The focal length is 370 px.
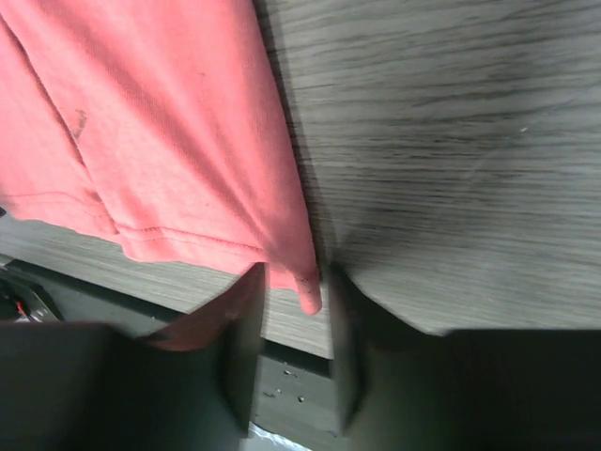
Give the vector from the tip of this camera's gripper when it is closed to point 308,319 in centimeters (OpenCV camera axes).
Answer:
(0.6, 2.9, 3.4)

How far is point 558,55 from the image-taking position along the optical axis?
0.08 m

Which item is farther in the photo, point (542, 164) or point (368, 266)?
point (368, 266)

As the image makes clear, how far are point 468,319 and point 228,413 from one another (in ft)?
0.32

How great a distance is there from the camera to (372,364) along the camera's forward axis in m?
0.05

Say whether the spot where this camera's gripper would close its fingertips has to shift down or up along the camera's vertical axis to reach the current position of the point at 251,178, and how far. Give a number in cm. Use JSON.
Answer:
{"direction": "up", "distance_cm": 3.4}

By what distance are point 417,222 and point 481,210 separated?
0.065ft

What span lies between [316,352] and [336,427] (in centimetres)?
10.7

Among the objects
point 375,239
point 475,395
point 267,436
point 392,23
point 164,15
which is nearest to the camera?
point 475,395

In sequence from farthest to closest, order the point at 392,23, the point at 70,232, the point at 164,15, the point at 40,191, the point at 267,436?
the point at 267,436
the point at 70,232
the point at 40,191
the point at 164,15
the point at 392,23

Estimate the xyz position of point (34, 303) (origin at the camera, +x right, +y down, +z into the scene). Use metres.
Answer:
(-0.307, 0.090, 0.417)

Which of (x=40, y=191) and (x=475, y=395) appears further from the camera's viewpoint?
(x=40, y=191)

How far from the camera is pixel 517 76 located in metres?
0.08

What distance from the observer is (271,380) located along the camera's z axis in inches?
9.56

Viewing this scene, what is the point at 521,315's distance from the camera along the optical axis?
120 mm

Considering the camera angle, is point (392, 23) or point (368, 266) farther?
point (368, 266)

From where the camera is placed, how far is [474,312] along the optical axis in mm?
129

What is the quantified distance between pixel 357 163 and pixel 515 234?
0.166 feet

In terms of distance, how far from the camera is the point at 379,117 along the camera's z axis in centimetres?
10.4

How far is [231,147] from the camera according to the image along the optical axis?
0.12 m

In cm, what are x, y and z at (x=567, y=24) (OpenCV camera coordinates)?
(5.4, -4.0, 7.4)

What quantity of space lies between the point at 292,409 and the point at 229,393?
20.9 centimetres

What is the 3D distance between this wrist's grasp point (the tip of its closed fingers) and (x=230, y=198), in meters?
0.04

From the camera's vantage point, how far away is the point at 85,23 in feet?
0.41

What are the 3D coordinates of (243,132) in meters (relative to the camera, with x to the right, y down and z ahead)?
(-0.019, -0.029, 0.117)

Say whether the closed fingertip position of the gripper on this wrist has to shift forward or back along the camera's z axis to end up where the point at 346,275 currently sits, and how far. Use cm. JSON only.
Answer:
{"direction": "back", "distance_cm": 2.7}

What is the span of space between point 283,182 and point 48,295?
0.39m
